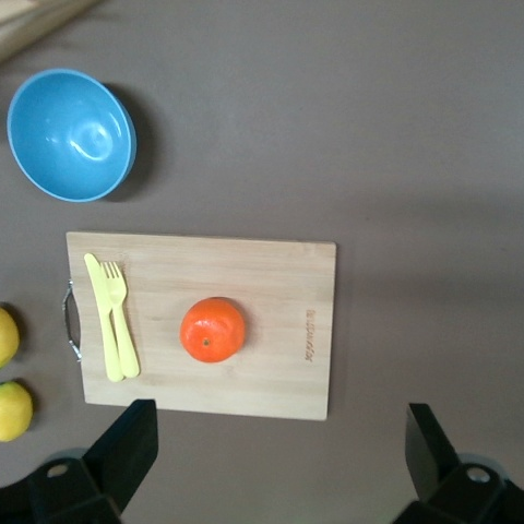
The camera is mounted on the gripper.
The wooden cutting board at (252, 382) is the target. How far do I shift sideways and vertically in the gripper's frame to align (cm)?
The sideways and vertical offset from the gripper's axis to the wooden cutting board at (252, 382) is 6cm to the left and 12cm down.

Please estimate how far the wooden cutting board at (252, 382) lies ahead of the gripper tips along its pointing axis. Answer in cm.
Counting only the direction the gripper points, the wooden cutting board at (252, 382) is ahead of the jaw tips by 38cm.

